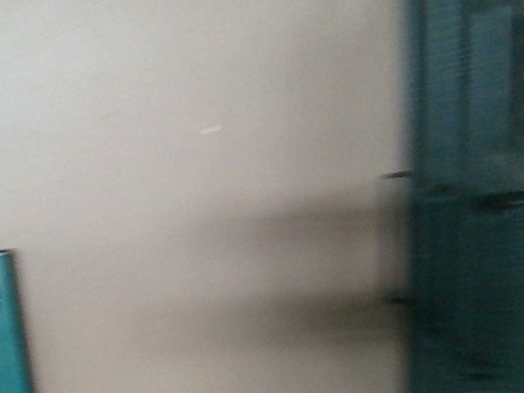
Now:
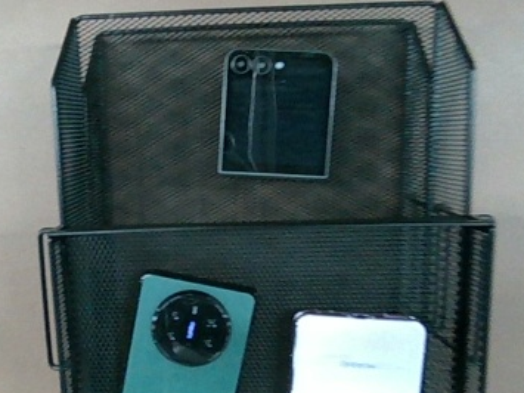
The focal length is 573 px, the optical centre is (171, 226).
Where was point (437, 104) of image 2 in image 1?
out of view
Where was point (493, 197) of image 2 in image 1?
out of view
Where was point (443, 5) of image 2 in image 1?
out of view
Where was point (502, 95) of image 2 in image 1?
out of view
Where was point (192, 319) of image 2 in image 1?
out of view
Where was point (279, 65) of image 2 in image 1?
out of view
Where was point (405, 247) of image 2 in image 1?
out of view
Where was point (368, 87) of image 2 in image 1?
out of view
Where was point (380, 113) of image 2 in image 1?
out of view
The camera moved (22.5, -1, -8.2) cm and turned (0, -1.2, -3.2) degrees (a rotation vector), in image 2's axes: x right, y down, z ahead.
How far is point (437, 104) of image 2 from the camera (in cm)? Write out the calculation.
Match in image 1: out of view, so can't triangulate
Depth ≈ 37.6 cm
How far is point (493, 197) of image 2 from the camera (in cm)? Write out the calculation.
Match in image 1: out of view, so can't triangulate
Depth ≈ 45.0 cm
